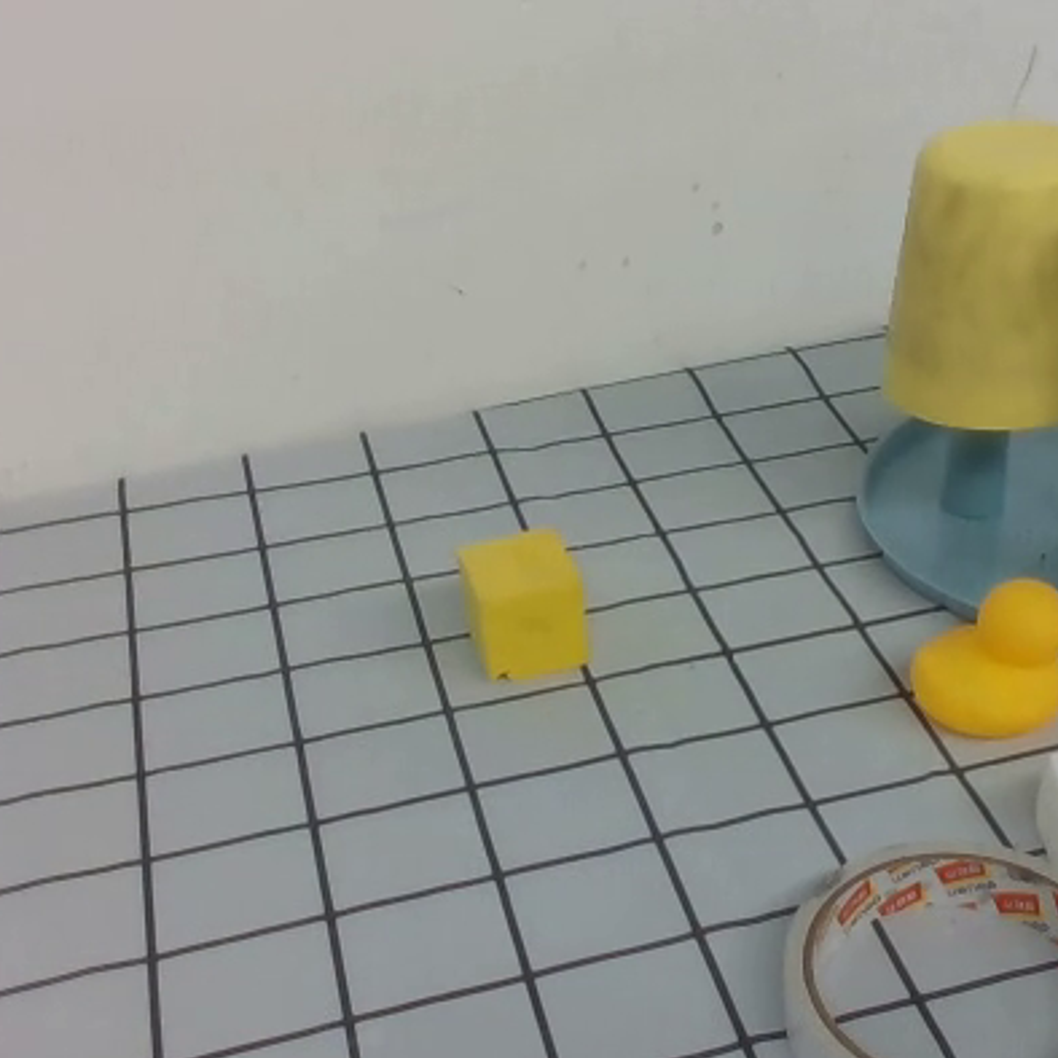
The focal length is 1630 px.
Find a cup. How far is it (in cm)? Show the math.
Position in the image: (997, 269)
Endpoints: (993, 122), (993, 430)
Size in pixels = 430 − 122 = 308 px
Real size ≈ 10.3 cm
Distance from the camera = focal length × real size / size in pixels = 1630 × 10.3 / 308 = 54.5 cm
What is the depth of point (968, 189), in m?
0.525
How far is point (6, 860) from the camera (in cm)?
48.3
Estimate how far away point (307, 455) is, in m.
0.676
